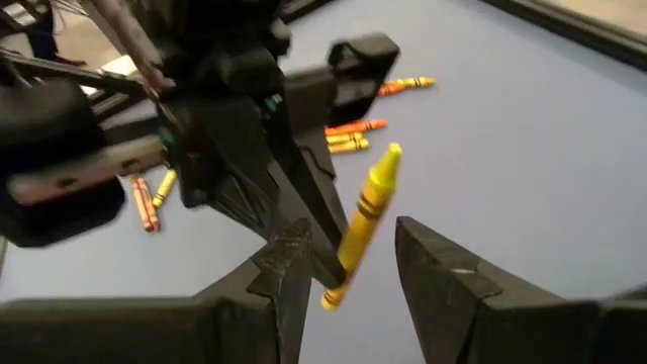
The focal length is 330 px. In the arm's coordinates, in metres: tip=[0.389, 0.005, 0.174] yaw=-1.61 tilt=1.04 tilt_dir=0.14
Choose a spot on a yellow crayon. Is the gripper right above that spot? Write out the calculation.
Yellow crayon: pixel (378, 203)
Spot straight below the gripper: (355, 243)
Error right in the image ≈ 0.011 m
Error up in the image ≈ 0.005 m
Image right, in the arm's axes = (cos(yaw), sin(yaw)) = (cos(-1.61), sin(-1.61)) = (-0.039, -0.999)
Image up, in the arm's axes = (-sin(yaw), cos(yaw)) = (0.999, -0.039)
Move = error right * image right + error up * image up = 0.011 * (-0.039, -0.999) + 0.005 * (0.999, -0.039) = (0.005, -0.011) m
New position = tip + move = (0.389, 0.005) + (0.005, -0.011) = (0.394, -0.006) m
Length of the move = sqrt(0.005^2 + (-0.011)^2) = 0.012 m
Lined up (within 0.02 m)? 0.012 < 0.02, so yes
